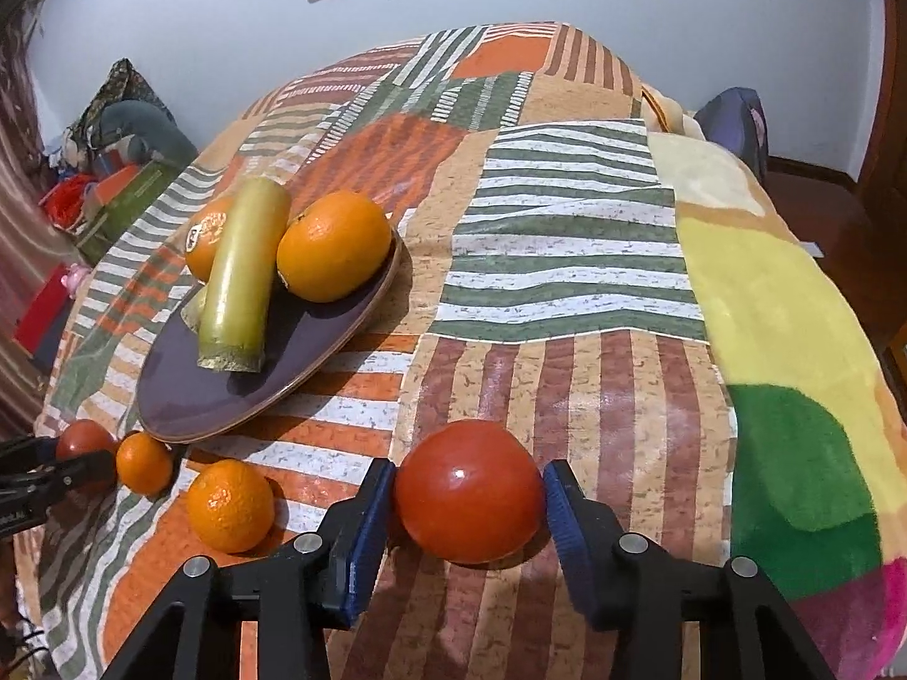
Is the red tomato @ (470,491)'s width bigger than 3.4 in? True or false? false
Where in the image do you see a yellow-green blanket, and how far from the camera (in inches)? (791,369), 5.4 in
